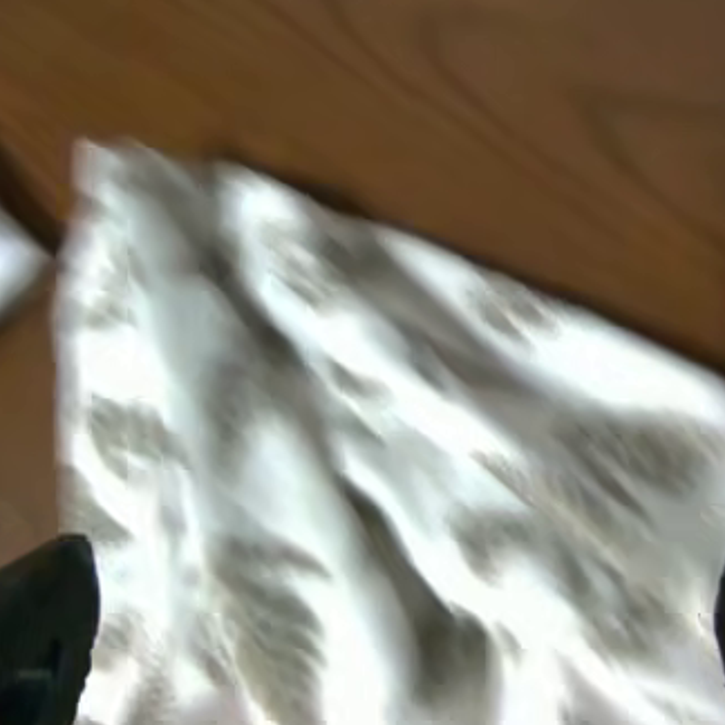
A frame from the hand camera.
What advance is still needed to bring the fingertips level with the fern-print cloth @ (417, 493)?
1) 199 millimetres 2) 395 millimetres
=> 1
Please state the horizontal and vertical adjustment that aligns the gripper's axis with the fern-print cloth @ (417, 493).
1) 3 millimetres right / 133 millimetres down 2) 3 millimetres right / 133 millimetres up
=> 1
